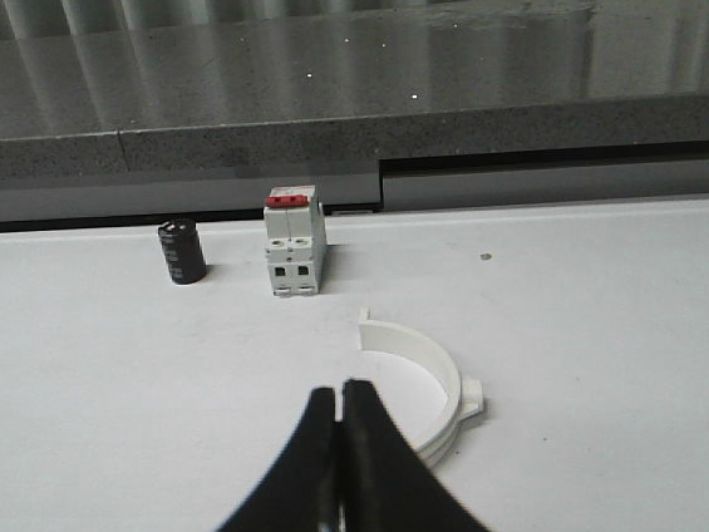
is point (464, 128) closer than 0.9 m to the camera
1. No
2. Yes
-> 2.
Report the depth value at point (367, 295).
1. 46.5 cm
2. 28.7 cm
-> 1.
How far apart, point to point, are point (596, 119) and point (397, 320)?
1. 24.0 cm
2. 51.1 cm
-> 1.
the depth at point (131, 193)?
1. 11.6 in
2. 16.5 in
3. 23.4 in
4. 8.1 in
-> 3.
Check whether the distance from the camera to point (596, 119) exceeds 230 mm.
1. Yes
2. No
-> 1.
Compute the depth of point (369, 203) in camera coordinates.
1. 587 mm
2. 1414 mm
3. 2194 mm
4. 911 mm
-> 1.
